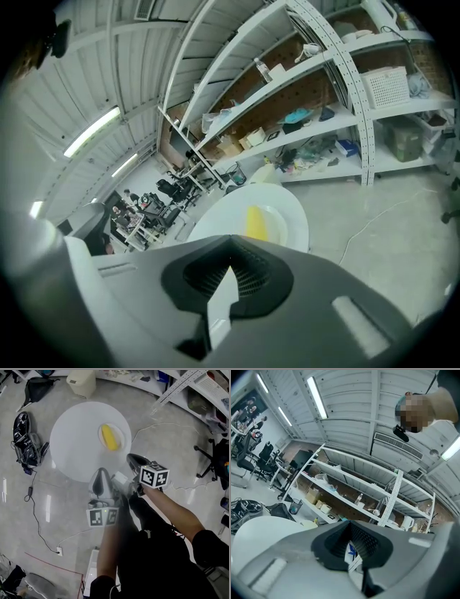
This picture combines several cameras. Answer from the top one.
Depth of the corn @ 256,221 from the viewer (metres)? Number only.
0.270
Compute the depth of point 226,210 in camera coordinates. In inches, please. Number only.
19.2
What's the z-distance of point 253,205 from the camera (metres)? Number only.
0.395
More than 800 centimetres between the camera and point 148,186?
no
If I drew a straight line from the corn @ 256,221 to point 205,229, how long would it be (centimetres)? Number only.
30.7
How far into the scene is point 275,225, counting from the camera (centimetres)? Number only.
27.0
